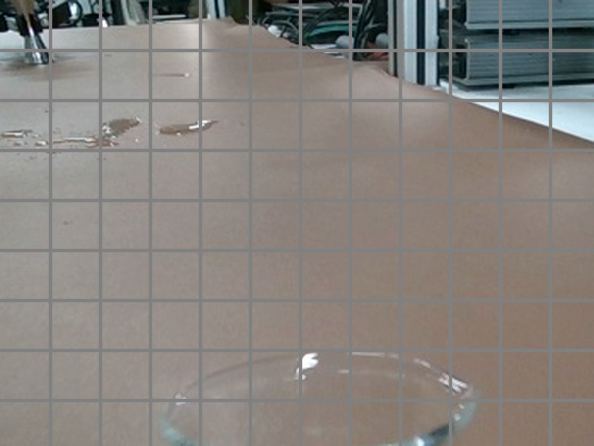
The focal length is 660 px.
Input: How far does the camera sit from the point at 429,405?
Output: 13.3 centimetres
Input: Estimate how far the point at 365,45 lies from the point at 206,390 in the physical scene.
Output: 90.6 centimetres
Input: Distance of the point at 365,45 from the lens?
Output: 98.4 centimetres
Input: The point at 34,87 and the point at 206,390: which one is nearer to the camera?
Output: the point at 206,390
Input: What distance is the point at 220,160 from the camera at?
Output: 48.7 centimetres
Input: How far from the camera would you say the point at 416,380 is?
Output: 14.0 centimetres
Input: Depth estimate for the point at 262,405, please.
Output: 13.8 centimetres
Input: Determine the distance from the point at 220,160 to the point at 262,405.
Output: 36.2 centimetres
